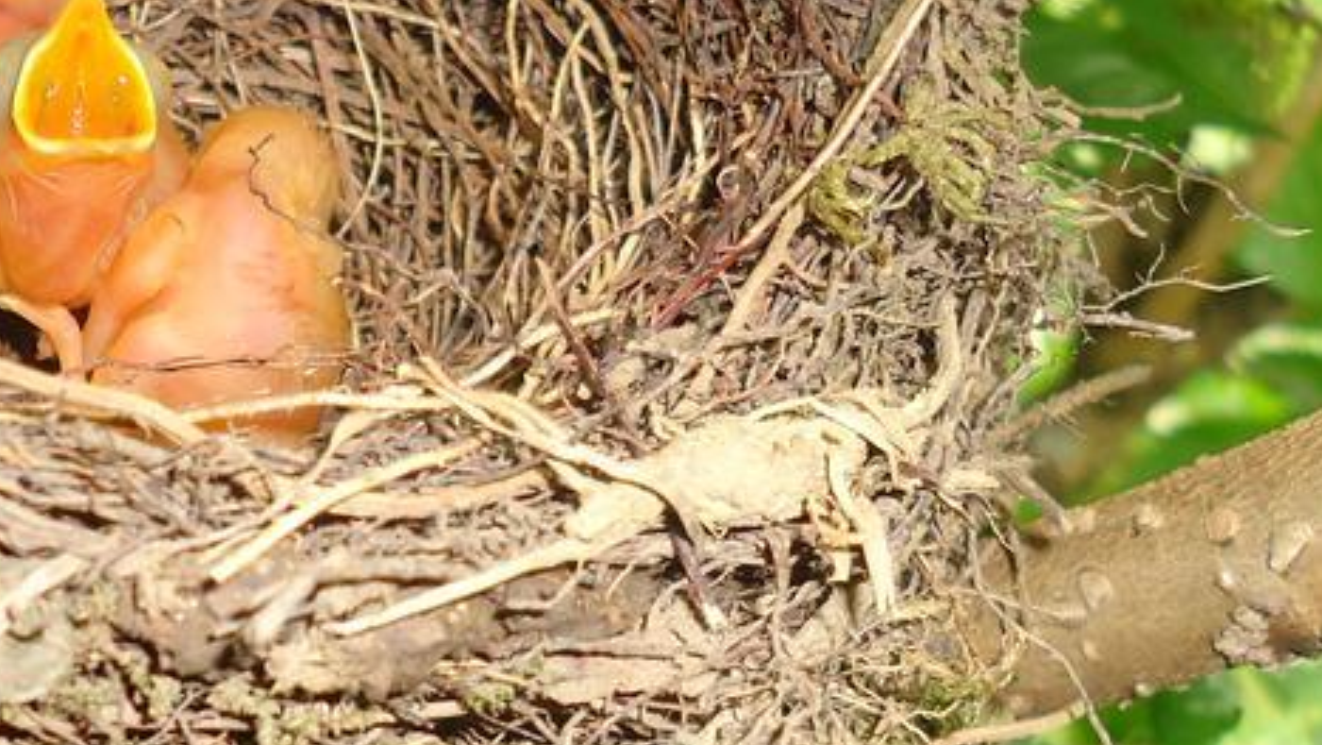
| true width of the pink featherless chick located at x=233, y=279 | 0.020 meters |
| the pink featherless chick located at x=233, y=279 distance from the baby bird located at x=43, y=182 | 0.017 meters |
| viewer distance to the baby bird located at x=43, y=182 | 0.195 meters |
